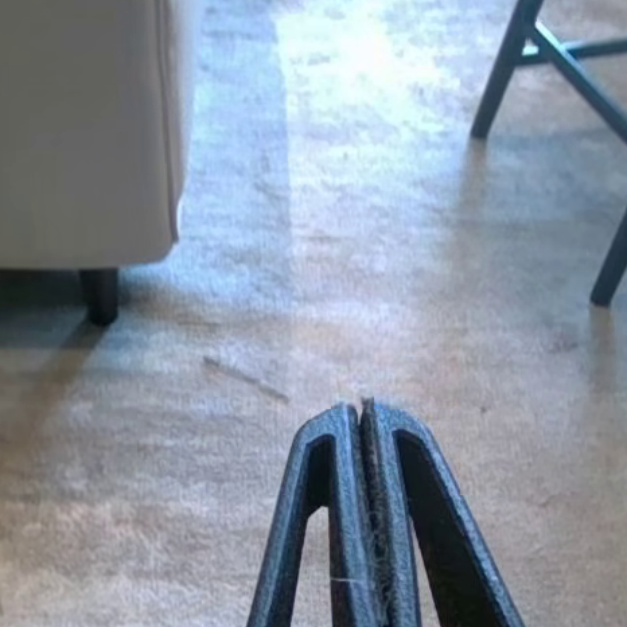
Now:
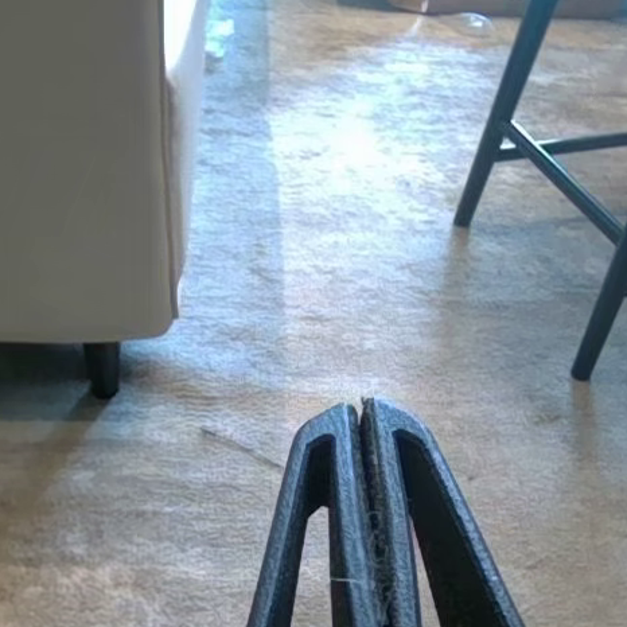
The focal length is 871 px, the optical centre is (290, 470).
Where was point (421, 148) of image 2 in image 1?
[437, 52]
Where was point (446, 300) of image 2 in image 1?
[460, 220]
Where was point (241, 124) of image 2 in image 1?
[246, 25]
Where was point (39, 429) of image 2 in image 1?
[35, 358]
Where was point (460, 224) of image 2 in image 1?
[477, 135]
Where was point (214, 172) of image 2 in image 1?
[217, 79]
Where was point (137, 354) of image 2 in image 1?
[137, 278]
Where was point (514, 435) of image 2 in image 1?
[530, 364]
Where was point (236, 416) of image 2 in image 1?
[240, 344]
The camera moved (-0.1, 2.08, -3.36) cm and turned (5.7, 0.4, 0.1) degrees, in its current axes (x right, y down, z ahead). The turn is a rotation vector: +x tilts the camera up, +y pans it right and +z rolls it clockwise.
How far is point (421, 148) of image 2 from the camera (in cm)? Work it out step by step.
Match in image 1: (437, 52)
Lens distortion: small
Without the rotation = (437, 52) rotated by (-5.7, -0.4, -0.1) degrees = (424, 154)
Disparity in y = 154 - 148 = 6 px, too small to triangulate
Estimated depth ≈ 150.7 cm
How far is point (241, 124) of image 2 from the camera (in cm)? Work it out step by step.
Match in image 1: (246, 25)
Lens distortion: small
Without the rotation = (246, 25) rotated by (-5.7, -0.4, -0.1) degrees = (241, 129)
Disparity in y = 129 - 124 = 5 px, too small to triangulate
Estimated depth ≈ 152.4 cm
